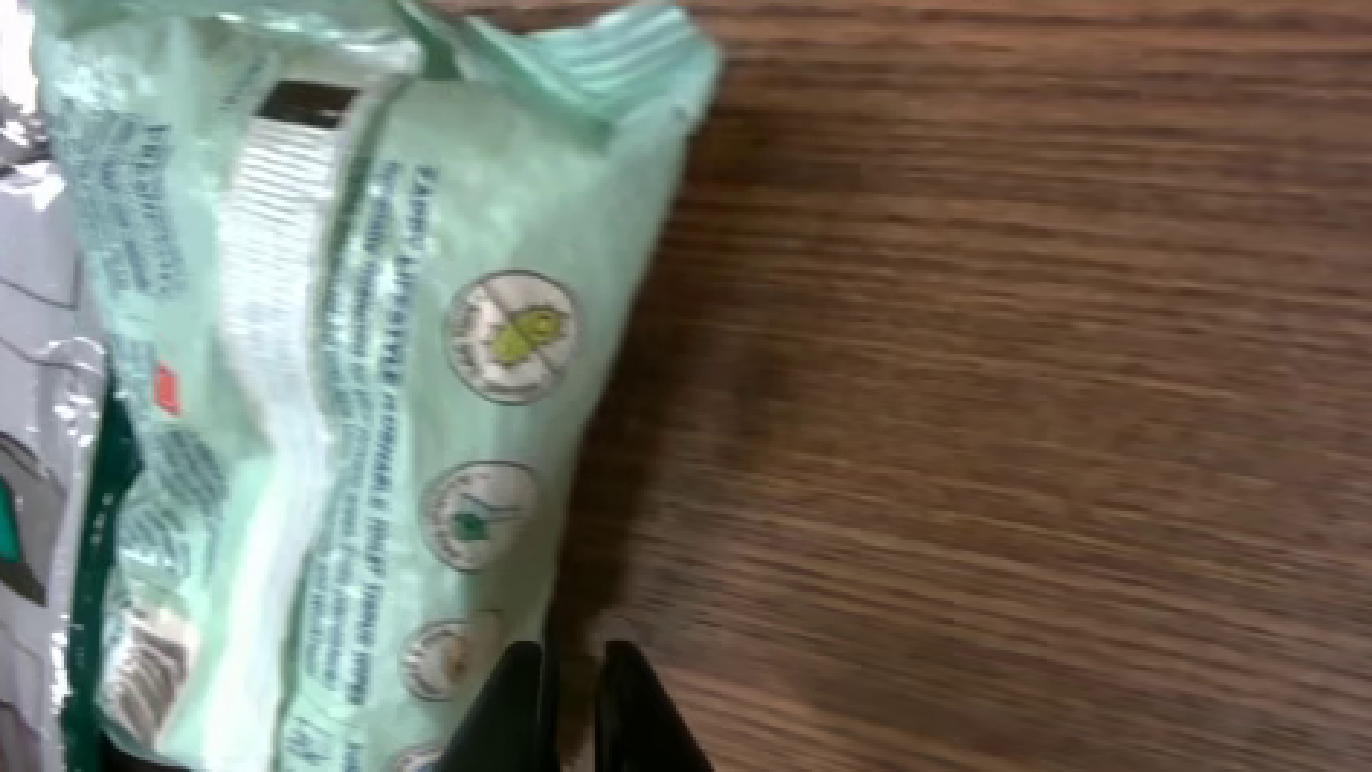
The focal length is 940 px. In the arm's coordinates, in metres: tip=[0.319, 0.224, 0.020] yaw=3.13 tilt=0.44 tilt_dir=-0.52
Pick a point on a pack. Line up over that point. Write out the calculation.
Pack: pixel (372, 172)
Going straight down, the gripper lands at: (666, 558)
Offset right in the picture ≈ -0.018 m
Offset up in the picture ≈ 0.051 m
Picture right, in the arm's axes = (cos(yaw), sin(yaw)) = (cos(3.13), sin(3.13)) = (-1.000, 0.012)
Picture up, in the arm's axes = (-sin(yaw), cos(yaw)) = (-0.012, -1.000)
Move = offset right × picture right + offset up × picture up = -0.018 × (-1.000, 0.012) + 0.051 × (-0.012, -1.000) = (0.017, -0.051) m
Goal = tip + move = (0.319, 0.224) + (0.017, -0.051) = (0.336, 0.173) m
Distance to move = √(0.017² + (-0.051)²) = 0.054 m
Lined up to begin with (within 0.02 m)? 0.054 ≥ 0.02, so no
